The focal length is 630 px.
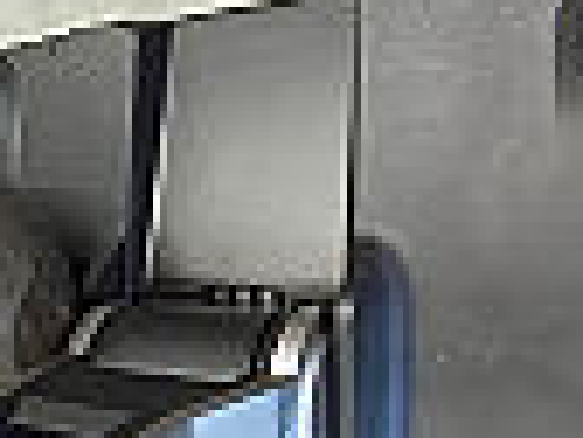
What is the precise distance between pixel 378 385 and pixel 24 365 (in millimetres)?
222

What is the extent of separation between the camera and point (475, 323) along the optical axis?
1.320 feet

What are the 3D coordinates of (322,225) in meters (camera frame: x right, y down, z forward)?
(0.023, 0.006, 0.487)

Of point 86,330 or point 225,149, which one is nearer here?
point 86,330

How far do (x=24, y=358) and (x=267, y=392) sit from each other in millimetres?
157

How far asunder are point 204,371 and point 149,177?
0.751 feet

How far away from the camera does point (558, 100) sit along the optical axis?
1.323 feet

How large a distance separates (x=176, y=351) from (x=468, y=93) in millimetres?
249

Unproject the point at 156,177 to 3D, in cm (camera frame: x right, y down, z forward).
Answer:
(-11.9, -3.7, 54.7)

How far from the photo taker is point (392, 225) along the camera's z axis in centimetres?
42.6

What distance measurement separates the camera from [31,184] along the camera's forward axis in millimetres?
556

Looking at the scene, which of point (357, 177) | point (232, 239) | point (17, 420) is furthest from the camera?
point (232, 239)

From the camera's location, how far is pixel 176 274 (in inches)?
20.80

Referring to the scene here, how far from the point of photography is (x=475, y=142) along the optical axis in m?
0.417

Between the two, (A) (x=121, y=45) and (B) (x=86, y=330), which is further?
(A) (x=121, y=45)

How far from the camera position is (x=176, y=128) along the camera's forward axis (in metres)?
0.552

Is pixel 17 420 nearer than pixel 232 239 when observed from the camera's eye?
Yes

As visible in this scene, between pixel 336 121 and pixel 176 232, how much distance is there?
164 mm

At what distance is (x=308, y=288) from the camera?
0.482 meters

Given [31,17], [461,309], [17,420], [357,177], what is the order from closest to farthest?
[17,420] < [461,309] < [357,177] < [31,17]

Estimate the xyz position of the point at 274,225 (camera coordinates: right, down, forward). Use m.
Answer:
(-0.015, 0.006, 0.506)

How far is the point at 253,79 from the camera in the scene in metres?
0.537

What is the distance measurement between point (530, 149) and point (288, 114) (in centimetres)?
19.4
